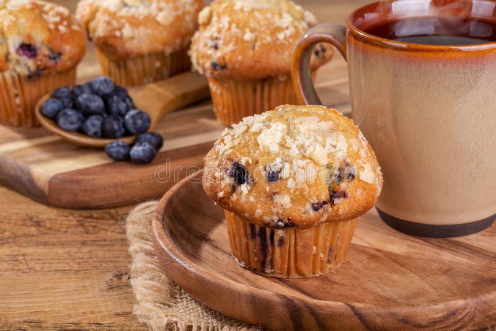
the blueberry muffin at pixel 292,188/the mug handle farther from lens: The mug handle.
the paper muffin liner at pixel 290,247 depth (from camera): 0.45 metres.
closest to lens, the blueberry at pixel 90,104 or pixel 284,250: Pixel 284,250.
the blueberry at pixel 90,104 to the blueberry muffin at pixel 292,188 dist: 0.19 metres.
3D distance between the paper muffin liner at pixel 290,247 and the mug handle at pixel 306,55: 0.11 metres.
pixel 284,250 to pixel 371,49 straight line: 0.10 metres.
